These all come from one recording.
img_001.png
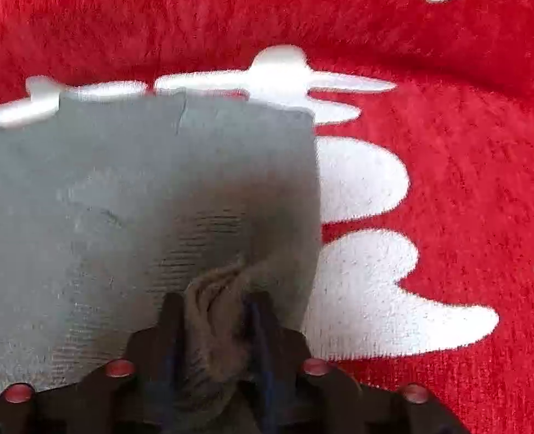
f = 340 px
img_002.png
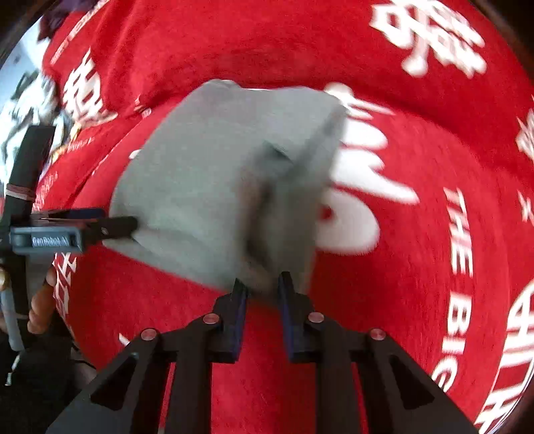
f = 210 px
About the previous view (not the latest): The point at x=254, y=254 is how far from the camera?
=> 138 mm
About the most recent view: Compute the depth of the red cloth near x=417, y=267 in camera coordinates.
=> 129 mm
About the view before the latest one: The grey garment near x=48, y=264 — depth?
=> 129 mm
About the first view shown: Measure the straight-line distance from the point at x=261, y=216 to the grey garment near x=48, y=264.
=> 99 mm
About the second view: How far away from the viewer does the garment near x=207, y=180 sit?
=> 159 mm
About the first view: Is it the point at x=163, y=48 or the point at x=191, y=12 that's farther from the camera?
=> The point at x=163, y=48
